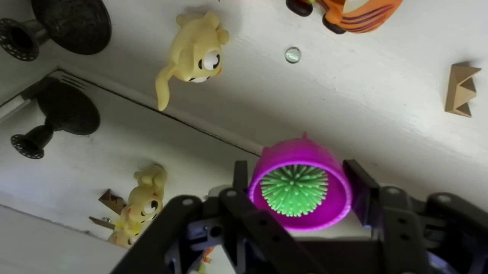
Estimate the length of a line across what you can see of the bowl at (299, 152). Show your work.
Actual size ≈ 5.8 cm
Edges: (261, 154), (343, 218)
Size in pixels = √((343 - 261)² + (218 - 154)²) = 104 px
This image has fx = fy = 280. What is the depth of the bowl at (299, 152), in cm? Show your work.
Depth = focal length · actual size / size in pixels = 280 · 5.8 / 104 = 15.6 cm
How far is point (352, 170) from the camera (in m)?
0.148
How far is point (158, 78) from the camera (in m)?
0.254
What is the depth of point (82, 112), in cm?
42.8
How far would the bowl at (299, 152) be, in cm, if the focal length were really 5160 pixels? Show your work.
Depth = focal length · actual size / size in pixels = 5160 · 5.8 / 104 = 287.8 cm
